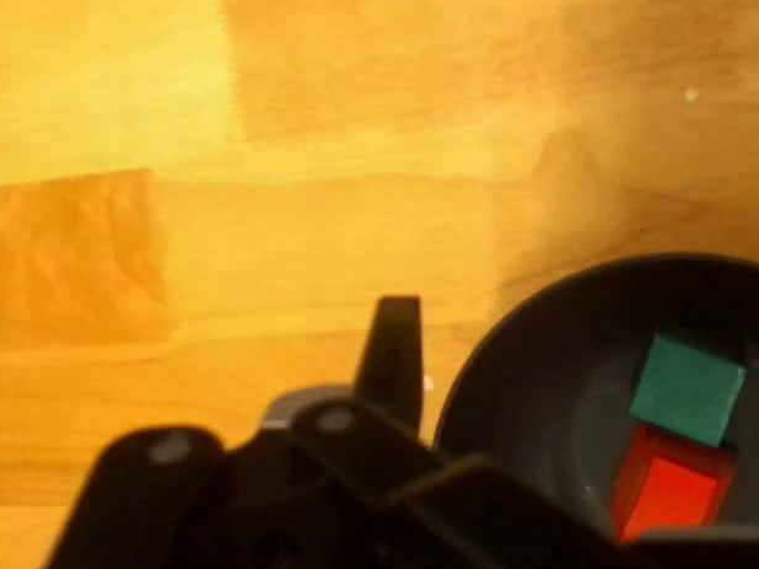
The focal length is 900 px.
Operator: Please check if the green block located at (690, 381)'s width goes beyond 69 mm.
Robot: no
